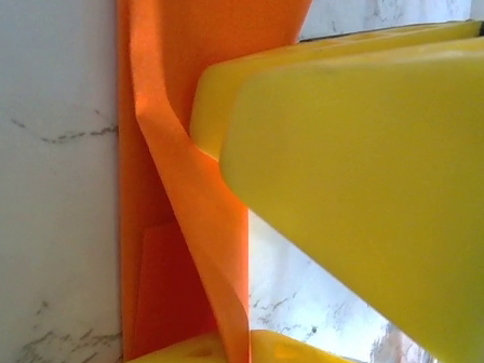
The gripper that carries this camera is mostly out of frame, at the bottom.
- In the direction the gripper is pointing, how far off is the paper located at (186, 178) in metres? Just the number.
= 0.007
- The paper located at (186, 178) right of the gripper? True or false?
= false
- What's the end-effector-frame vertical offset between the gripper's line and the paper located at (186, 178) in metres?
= 0.039 up
